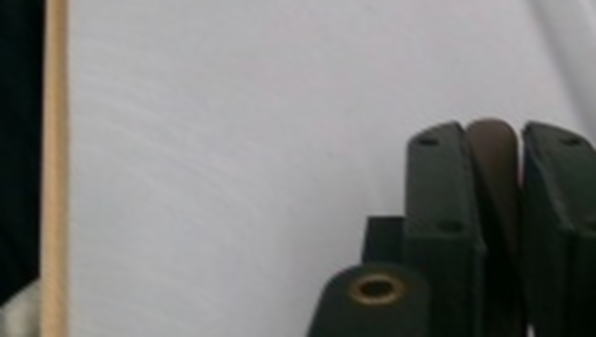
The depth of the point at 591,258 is 6.6 centimeters.
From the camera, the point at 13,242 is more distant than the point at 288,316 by 10.9 centimeters.
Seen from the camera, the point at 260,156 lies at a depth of 13.9 centimeters.
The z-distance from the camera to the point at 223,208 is 13.4 centimeters.
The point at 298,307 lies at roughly 12.3 centimeters from the camera.
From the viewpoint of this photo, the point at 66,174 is 14.5 centimeters away.
